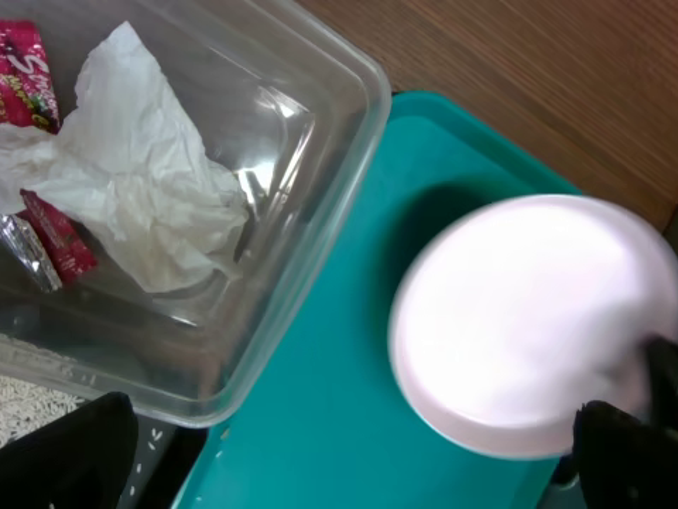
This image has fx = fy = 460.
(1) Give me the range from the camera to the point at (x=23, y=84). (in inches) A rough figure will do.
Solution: Roughly 9 inches.
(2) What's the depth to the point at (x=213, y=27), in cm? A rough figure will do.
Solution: Roughly 27 centimetres.
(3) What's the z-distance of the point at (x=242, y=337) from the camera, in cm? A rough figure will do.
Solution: Roughly 30 centimetres.
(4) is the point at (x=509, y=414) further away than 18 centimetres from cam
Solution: Yes.
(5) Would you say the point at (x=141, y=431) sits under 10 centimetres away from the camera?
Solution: No.
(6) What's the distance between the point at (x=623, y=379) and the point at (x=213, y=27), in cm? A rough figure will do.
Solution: Roughly 35 centimetres.
